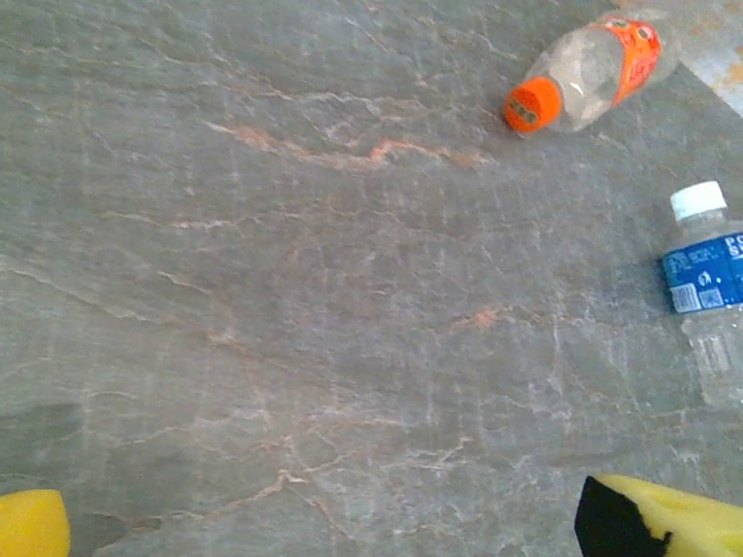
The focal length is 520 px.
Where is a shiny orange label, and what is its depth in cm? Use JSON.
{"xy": [639, 37], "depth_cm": 34.0}
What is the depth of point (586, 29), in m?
0.340
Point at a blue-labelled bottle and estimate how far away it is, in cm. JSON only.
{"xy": [703, 262], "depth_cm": 35.9}
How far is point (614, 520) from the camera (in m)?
0.081
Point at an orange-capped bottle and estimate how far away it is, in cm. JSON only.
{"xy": [600, 64], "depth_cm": 33.0}
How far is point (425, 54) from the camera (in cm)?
32.7
